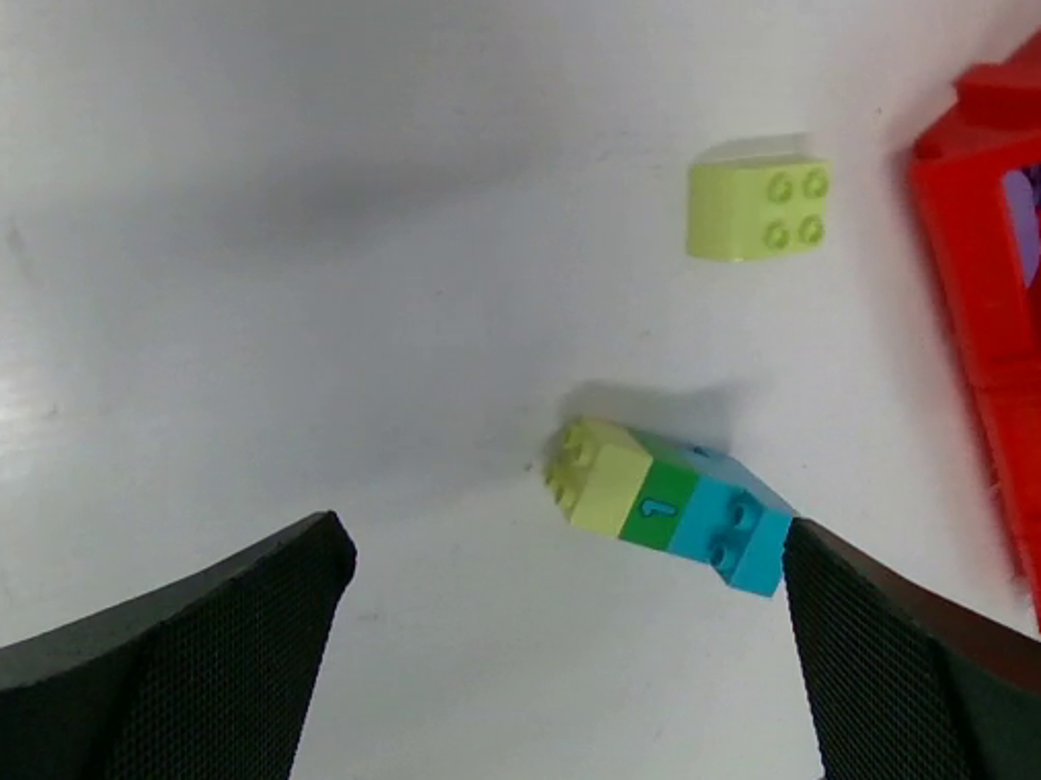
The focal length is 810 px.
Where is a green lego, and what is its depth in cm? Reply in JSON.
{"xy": [756, 206], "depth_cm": 27.3}
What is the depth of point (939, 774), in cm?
8.6
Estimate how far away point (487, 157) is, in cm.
24.0
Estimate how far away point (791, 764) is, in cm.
46.6
